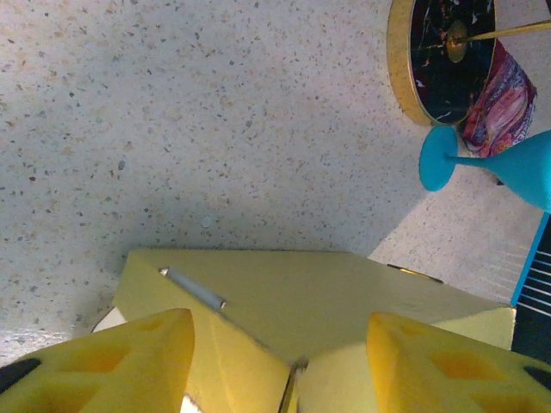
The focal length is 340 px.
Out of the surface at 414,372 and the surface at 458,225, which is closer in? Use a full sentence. Of the two, the surface at 414,372 and the surface at 458,225, the one nearest the camera is the surface at 414,372.
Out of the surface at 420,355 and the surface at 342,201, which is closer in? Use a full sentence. Of the two, the surface at 420,355 and the surface at 342,201, the one nearest the camera is the surface at 420,355.
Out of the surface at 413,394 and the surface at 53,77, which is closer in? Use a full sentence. Of the two, the surface at 413,394 and the surface at 53,77, the one nearest the camera is the surface at 413,394.
